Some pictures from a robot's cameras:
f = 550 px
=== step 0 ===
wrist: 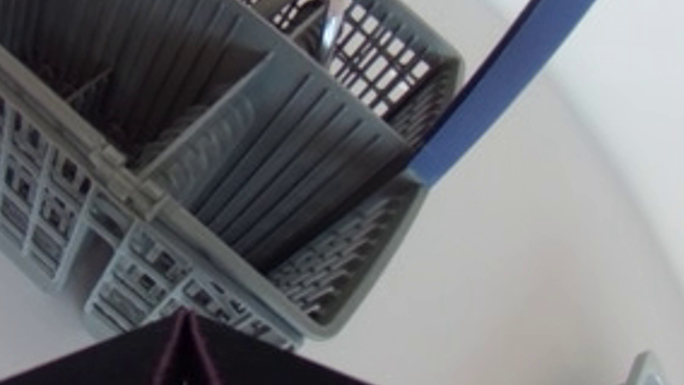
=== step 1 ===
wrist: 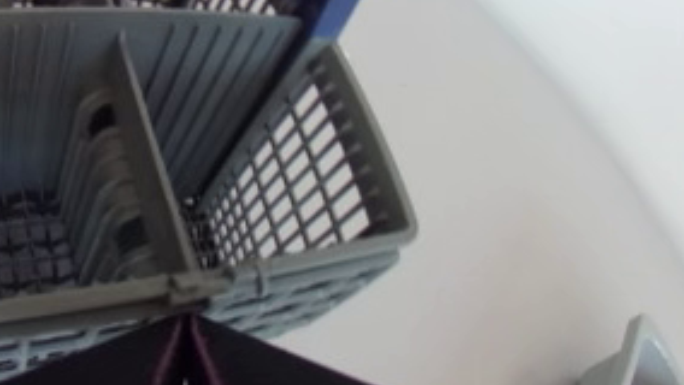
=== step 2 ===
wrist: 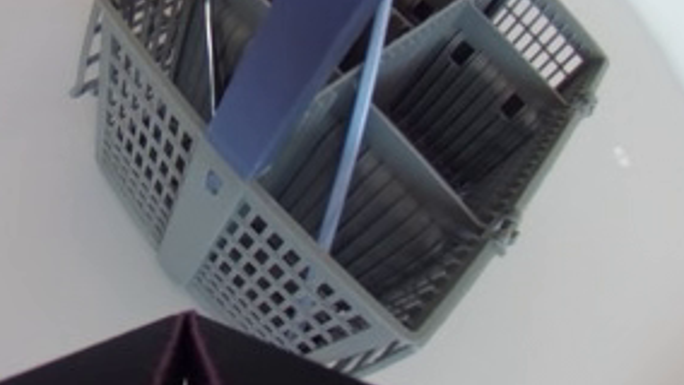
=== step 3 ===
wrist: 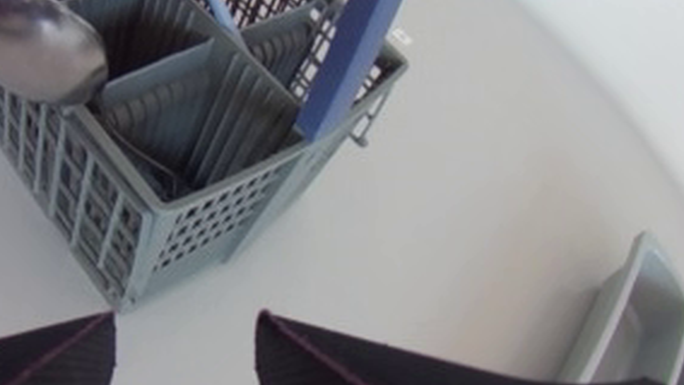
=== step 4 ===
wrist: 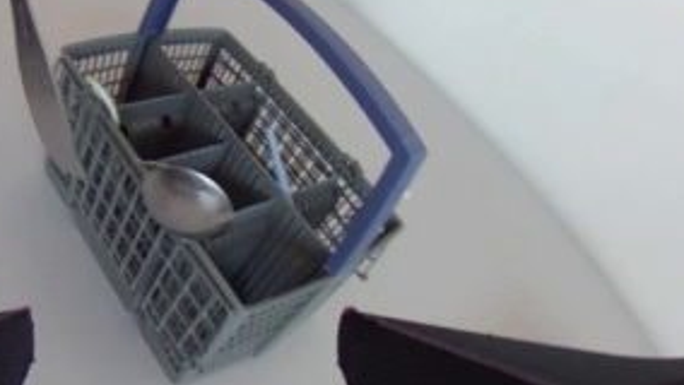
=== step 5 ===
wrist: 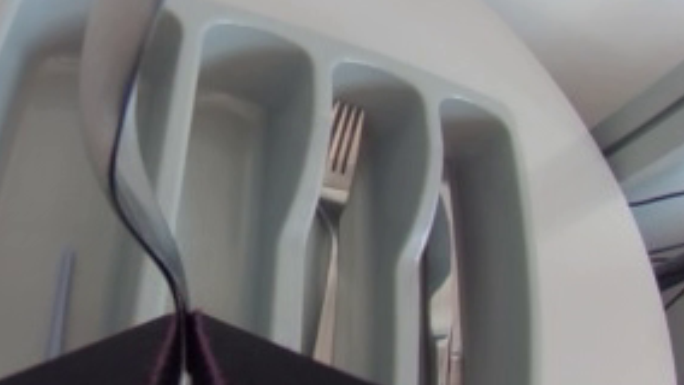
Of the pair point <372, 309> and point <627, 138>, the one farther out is point <627, 138>.
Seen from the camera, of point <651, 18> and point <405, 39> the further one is point <651, 18>.
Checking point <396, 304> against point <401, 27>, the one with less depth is point <396, 304>.
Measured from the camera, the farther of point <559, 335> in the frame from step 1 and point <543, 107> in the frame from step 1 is point <543, 107> in the frame from step 1.
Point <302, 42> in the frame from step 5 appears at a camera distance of 0.260m.
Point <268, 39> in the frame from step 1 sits 0.194m from the camera.
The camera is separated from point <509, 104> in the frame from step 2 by 0.303m.
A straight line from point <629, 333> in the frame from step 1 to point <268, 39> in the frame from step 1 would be 0.279m long.
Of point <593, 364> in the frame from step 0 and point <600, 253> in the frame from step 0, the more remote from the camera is point <600, 253> in the frame from step 0.
